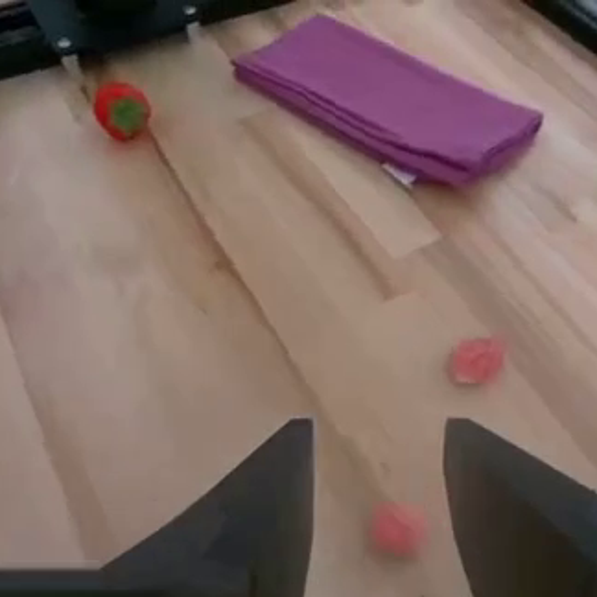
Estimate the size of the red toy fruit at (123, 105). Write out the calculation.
Physical span: about 3.6 cm
Edge pixels: (103, 126), (138, 91)
Span in pixels = sqrt((138 - 103)^2 + (126 - 91)^2) = 49 px
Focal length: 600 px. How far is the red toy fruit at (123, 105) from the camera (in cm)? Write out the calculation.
Depth = focal length * physical span / span in pixels = 600 * 3.6 / 49 = 44.1 cm
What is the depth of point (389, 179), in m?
0.432
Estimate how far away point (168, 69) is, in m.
0.492
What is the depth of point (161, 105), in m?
0.467
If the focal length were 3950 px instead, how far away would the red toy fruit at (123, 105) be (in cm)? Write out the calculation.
Depth = focal length * physical span / span in pixels = 3950 * 3.6 / 49 = 290.2 cm
